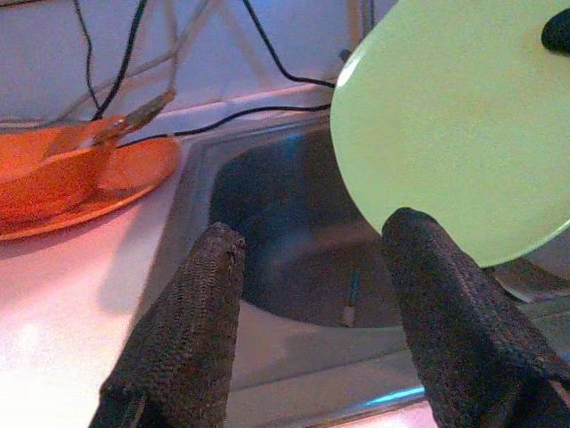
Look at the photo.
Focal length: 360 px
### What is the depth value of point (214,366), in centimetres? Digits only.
7.0

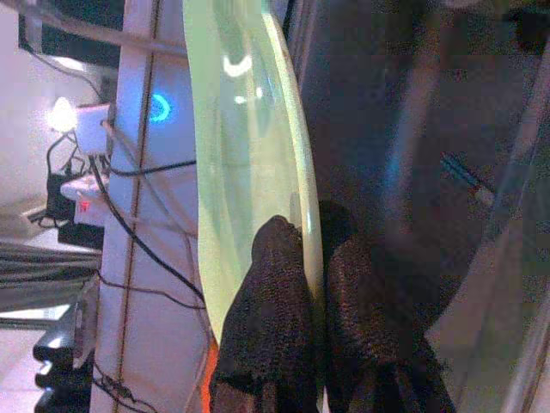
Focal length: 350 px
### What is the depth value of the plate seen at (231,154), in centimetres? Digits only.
20.6

